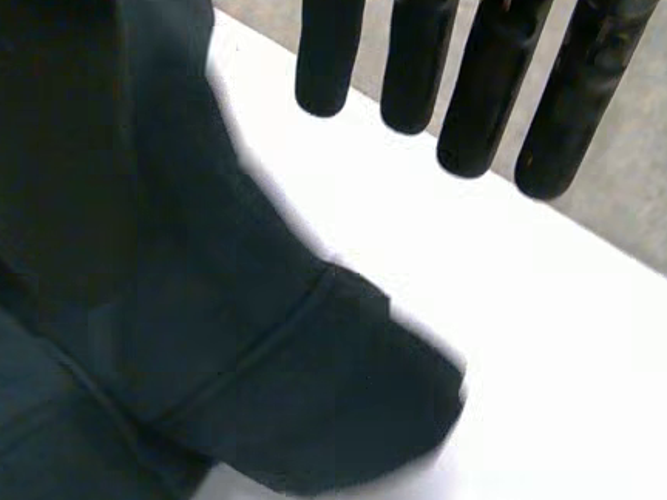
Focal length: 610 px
**Question:** Which one is more distant from the lens: the spot at (538, 62) or the spot at (345, 227)?
**Answer:** the spot at (538, 62)

**Question:** Which one is more distant from the lens: the spot at (629, 324) or the spot at (661, 247)?
**Answer:** the spot at (661, 247)

**Question:** Which one is more distant from the lens: the spot at (638, 290) or the spot at (553, 306)?
**Answer:** the spot at (638, 290)

**Question:** What distance separates the spot at (646, 127) from the camera (millimetres)?
**Answer:** 568 mm

**Question:** How much distance lies between the spot at (646, 127) and the spot at (629, 324), point to point (millimetres)?
**Answer:** 223 mm

**Question:** The spot at (638, 290) and the spot at (553, 306): distance (millimetres)?
**Answer:** 143 mm

**Question:** Estimate the distance that separates the spot at (661, 247) and the spot at (345, 227). Answer in millimetres.
**Answer:** 348 mm

